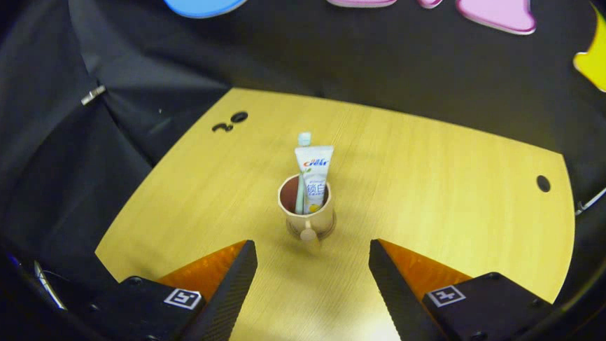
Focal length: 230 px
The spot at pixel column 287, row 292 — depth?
about 33.4 centimetres
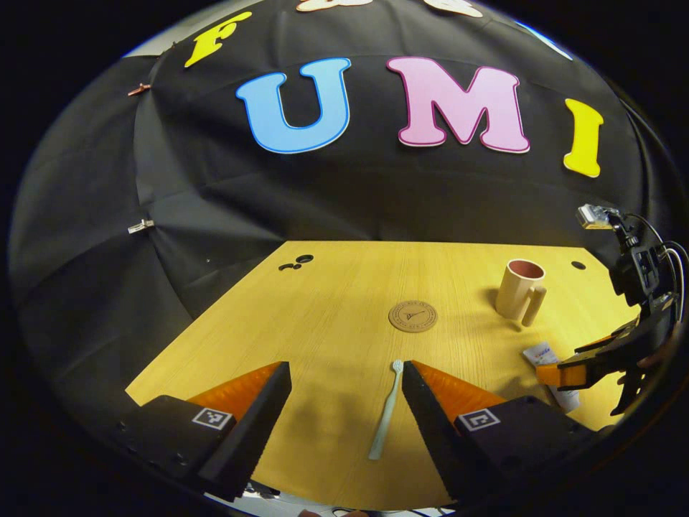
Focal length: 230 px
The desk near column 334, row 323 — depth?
about 39.6 centimetres
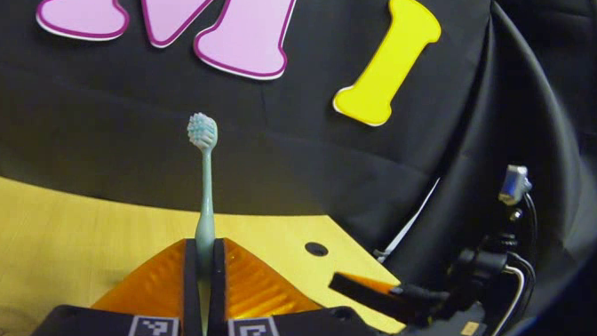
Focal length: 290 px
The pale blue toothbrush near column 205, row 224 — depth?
about 14.1 centimetres
